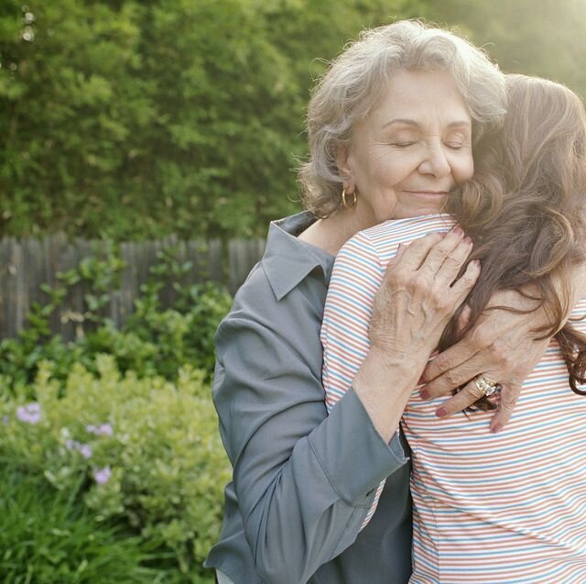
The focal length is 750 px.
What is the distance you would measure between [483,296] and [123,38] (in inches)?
211

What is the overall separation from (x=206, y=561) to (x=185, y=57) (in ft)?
17.6

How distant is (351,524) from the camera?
1370 millimetres

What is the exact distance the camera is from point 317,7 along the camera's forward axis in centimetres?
672

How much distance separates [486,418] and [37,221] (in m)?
5.52

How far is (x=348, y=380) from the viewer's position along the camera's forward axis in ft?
4.59

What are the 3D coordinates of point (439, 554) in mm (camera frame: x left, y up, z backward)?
(-282, -502, -1432)

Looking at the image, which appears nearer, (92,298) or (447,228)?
(447,228)

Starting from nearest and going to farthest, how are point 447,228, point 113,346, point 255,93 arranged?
point 447,228, point 113,346, point 255,93

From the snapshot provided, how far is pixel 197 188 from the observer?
6.68 m

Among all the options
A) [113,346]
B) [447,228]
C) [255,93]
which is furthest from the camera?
[255,93]

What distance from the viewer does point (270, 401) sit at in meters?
1.40

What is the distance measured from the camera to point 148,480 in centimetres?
341

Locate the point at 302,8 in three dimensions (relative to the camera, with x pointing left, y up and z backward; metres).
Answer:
(-0.09, 2.52, -6.65)

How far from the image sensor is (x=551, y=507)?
1392 millimetres

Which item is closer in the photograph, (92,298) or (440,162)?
(440,162)

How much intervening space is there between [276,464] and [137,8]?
5611 mm

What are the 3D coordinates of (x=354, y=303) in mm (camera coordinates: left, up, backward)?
(-116, -22, -1405)

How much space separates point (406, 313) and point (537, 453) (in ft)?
1.17

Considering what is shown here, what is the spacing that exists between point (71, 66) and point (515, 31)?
175 inches

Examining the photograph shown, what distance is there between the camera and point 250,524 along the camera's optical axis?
1355mm

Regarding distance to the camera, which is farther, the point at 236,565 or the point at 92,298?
the point at 92,298

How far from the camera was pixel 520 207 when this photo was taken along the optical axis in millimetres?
1431
